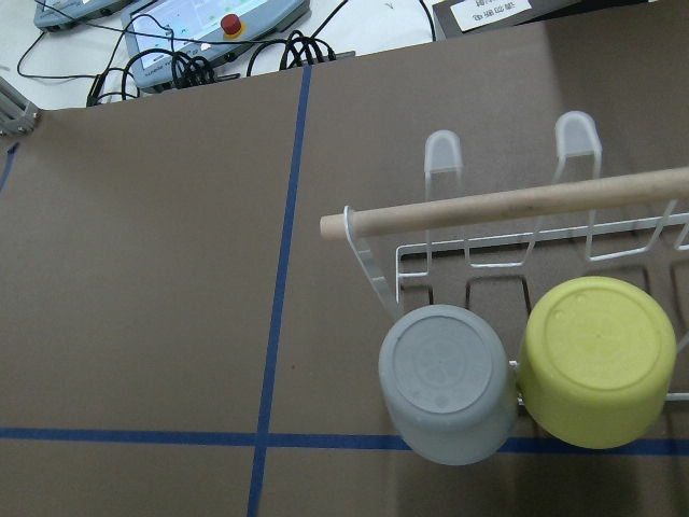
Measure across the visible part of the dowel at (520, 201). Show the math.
Actual size ≈ 1.2 cm
Edges: (519, 190), (523, 216)
Apparent size = √((523 − 519)² + (216 − 190)²) = 26 px
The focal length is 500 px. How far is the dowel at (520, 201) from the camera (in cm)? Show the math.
Distance = focal length × actual size / apparent size = 500 × 1.2 / 26 = 23.1 cm
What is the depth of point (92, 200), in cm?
56.3
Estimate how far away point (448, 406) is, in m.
0.213
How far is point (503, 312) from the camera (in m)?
0.378
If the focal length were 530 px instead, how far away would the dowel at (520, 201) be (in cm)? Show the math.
Distance = focal length × actual size / apparent size = 530 × 1.2 / 26 = 24.5 cm
